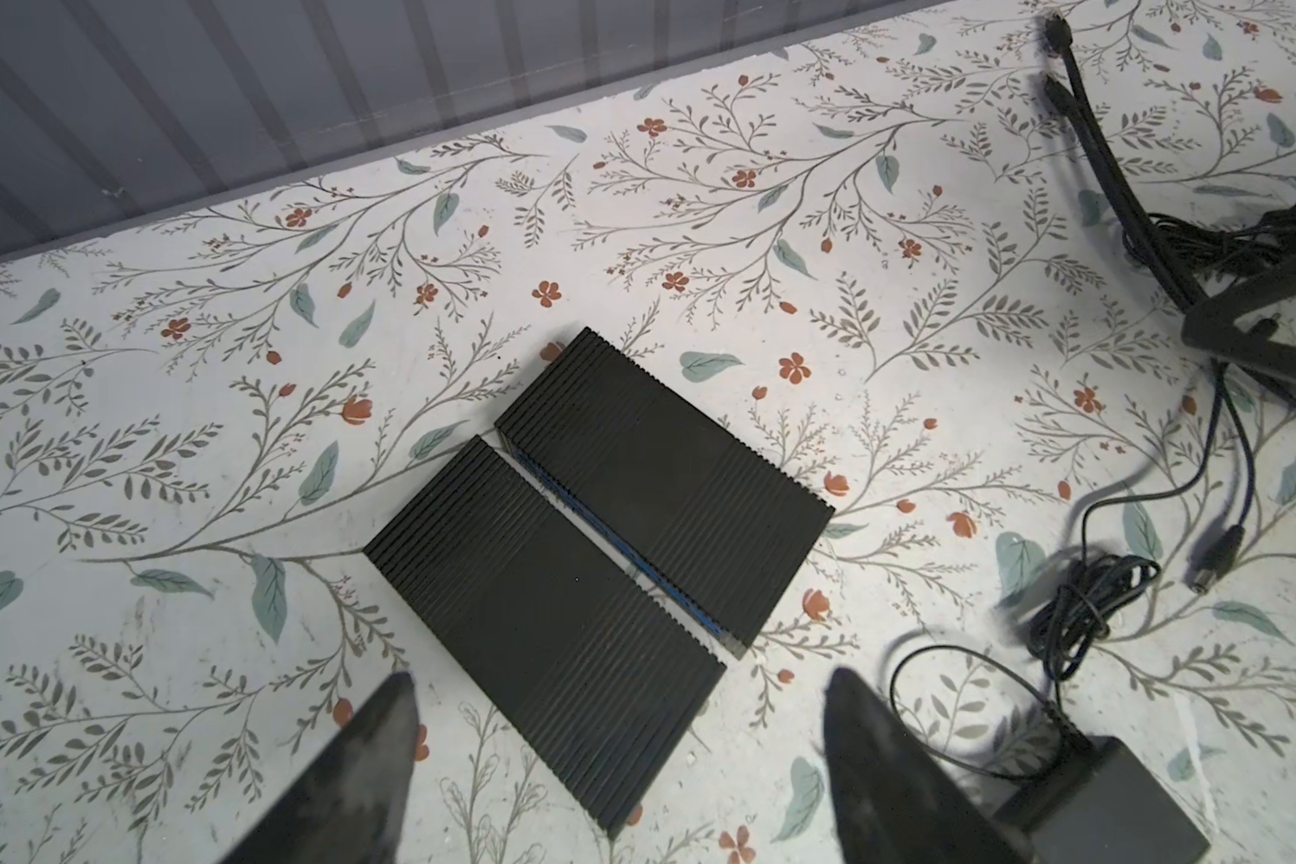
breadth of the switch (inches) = 2.6
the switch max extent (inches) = 5.4
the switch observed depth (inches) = 9.9
